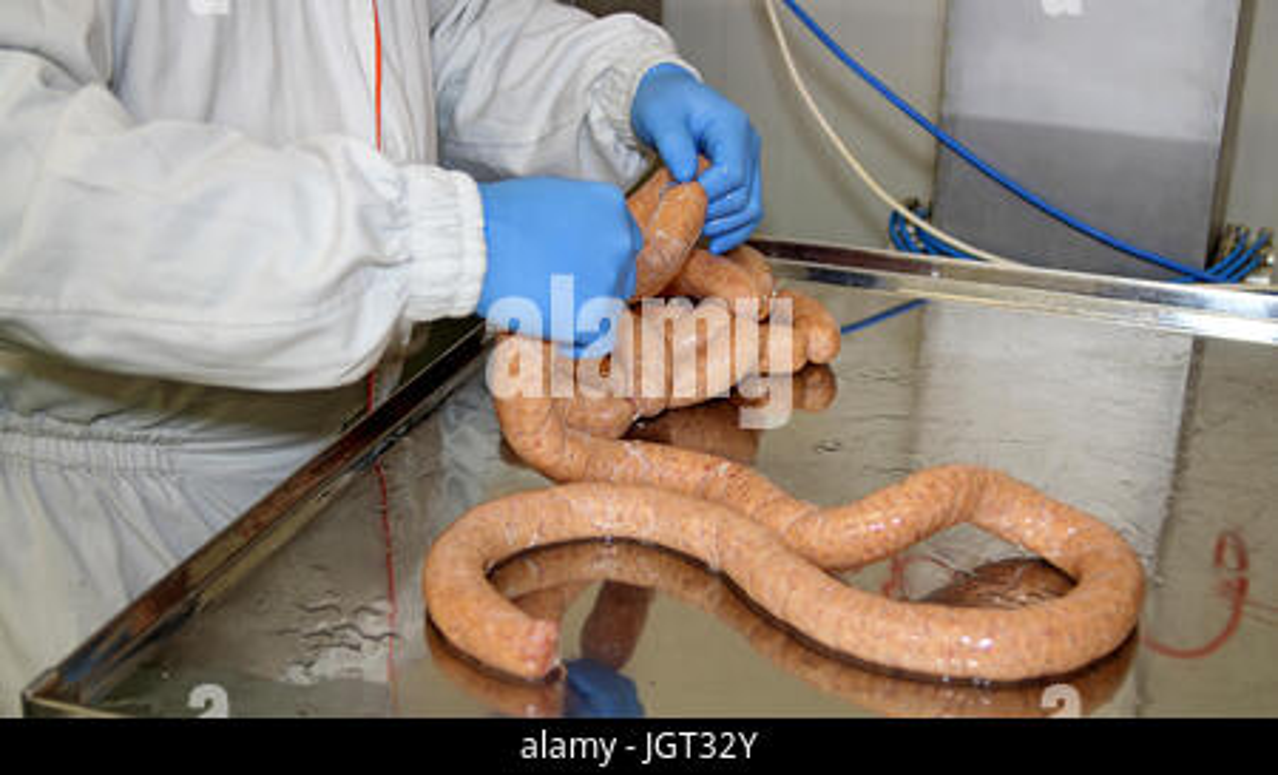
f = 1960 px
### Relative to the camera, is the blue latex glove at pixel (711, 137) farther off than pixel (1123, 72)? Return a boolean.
False

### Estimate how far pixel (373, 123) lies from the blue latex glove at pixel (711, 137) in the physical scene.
0.24 m.

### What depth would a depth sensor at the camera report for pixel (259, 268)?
1.04 m.

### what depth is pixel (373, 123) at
1.26 m.

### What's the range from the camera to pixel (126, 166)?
1.03 m.

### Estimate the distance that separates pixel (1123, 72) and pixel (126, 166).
0.86 m.

